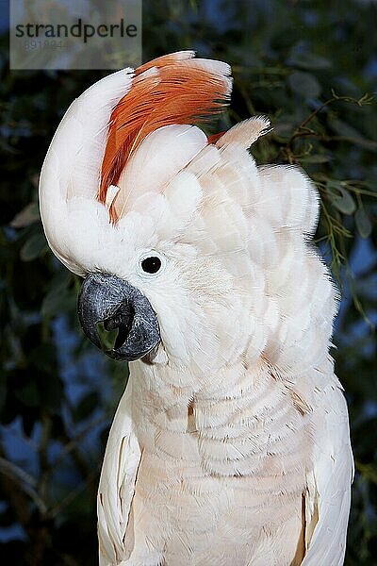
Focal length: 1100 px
estimated depth of the salmon-crested cockatoo seen at (x=202, y=326)	593 millimeters
